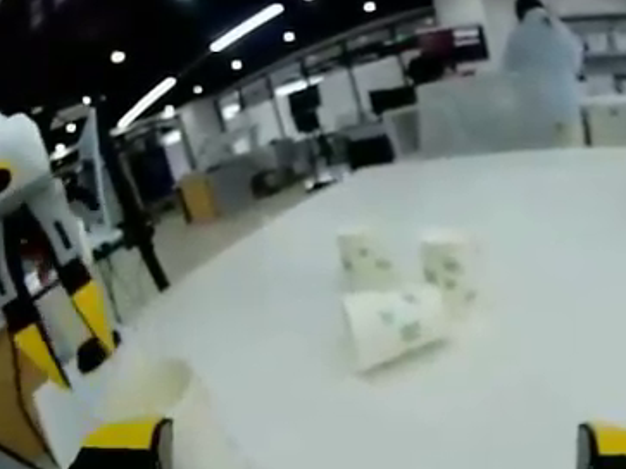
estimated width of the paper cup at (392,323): 57 mm
